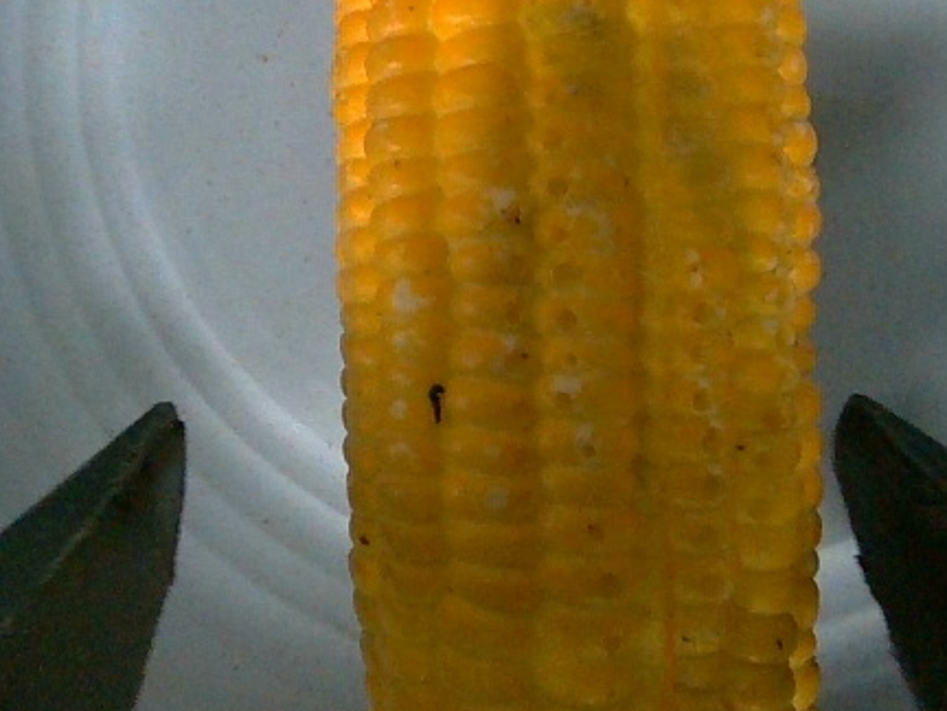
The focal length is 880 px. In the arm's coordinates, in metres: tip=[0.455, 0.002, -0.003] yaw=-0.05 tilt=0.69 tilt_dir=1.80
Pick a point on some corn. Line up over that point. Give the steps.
Corn: at (579, 218)
Going straight down, the gripper lands at: (505, 423)
Error right in the image ≈ 0.010 m
Error up in the image ≈ 0.021 m
Image right, in the arm's axes = (cos(yaw), sin(yaw)) = (cos(-0.05), sin(-0.05)) = (0.999, -0.050)
Image up, in the arm's axes = (-sin(yaw), cos(yaw)) = (0.050, 0.999)
Move = error right × image right + error up × image up = 0.010 × (0.999, -0.050) + 0.021 × (0.050, 0.999) = (0.011, 0.020) m
Goal = tip + move = (0.455, 0.002) + (0.011, 0.020) = (0.466, 0.022) m
Length of the move = √(0.011² + 0.020²) = 0.023 m
Lined up before the move (within 0.02 m)? 0.023 ≥ 0.02, so no
